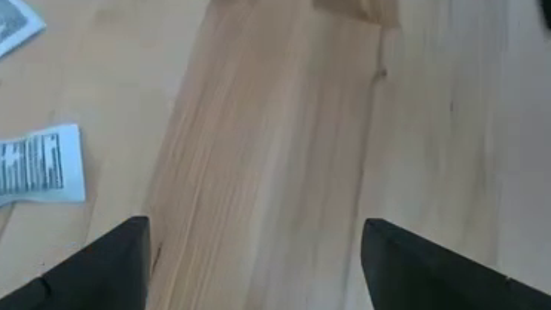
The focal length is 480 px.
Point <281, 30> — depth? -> about 0.207m
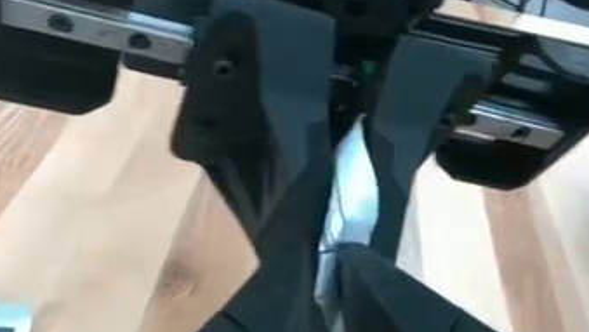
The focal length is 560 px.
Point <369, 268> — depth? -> about 0.091m
